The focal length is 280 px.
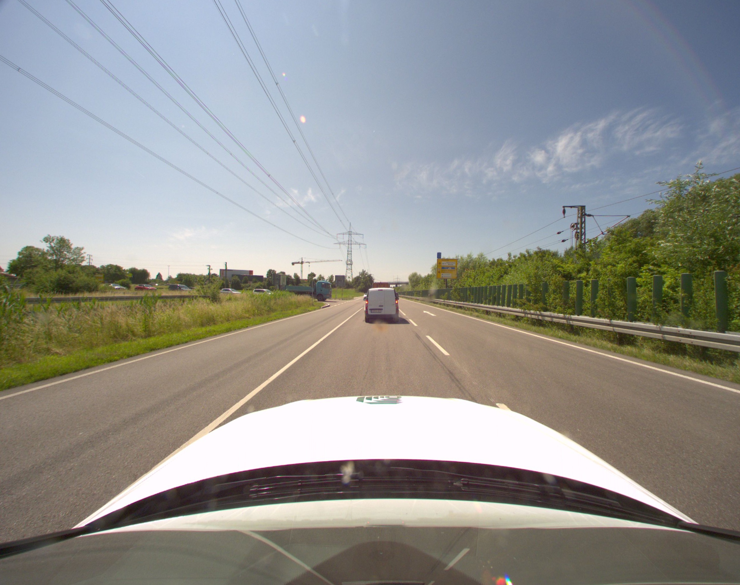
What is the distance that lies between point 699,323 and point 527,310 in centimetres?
640

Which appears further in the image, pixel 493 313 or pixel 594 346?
pixel 493 313

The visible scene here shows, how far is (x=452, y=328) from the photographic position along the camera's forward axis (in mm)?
11776

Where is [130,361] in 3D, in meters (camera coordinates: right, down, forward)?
(-5.67, 1.61, 6.41)

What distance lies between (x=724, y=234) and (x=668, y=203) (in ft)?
5.47

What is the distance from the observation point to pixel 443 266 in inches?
1373

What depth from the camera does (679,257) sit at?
875 cm

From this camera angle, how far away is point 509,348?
740 cm

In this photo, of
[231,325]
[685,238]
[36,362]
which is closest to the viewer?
[36,362]

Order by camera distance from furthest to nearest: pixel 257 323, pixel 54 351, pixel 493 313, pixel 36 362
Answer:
1. pixel 493 313
2. pixel 257 323
3. pixel 54 351
4. pixel 36 362

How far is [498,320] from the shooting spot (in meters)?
14.2

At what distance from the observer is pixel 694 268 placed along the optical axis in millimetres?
8193

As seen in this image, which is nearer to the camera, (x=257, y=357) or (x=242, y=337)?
(x=257, y=357)

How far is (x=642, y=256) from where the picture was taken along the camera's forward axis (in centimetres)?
1129

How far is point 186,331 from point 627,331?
1463 cm

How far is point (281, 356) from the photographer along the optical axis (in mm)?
6619

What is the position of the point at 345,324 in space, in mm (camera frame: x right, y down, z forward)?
(-1456, 1607, 13314)

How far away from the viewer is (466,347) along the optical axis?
24.6ft

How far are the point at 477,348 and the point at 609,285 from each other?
14.9ft

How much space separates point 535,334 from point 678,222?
219 inches

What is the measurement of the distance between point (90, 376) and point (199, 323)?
755 centimetres

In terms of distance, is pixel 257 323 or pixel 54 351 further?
pixel 257 323

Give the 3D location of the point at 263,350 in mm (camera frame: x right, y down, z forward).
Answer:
(-3001, 1582, 7419)
